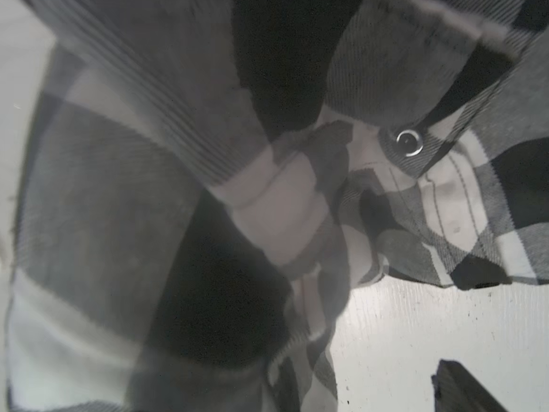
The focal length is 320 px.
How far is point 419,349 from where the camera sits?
0.817 feet

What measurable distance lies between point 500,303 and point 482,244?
0.349ft

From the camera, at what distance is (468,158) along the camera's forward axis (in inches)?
5.59

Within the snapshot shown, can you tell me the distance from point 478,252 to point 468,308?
0.100m

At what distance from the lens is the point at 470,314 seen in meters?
0.232

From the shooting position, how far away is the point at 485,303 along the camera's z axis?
8.94 inches

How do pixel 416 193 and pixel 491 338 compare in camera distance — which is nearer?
pixel 416 193

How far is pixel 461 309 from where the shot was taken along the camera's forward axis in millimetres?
232

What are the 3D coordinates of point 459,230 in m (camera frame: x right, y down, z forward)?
(0.089, 0.011, 0.153)

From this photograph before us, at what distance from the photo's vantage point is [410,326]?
24.5 centimetres

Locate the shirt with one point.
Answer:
(161, 197)

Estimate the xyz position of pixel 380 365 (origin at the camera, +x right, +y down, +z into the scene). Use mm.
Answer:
(85, 118, 260)

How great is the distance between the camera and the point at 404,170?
0.156 meters

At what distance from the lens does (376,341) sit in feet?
0.838

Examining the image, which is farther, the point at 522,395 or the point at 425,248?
the point at 522,395

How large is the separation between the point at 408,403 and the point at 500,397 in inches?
2.61
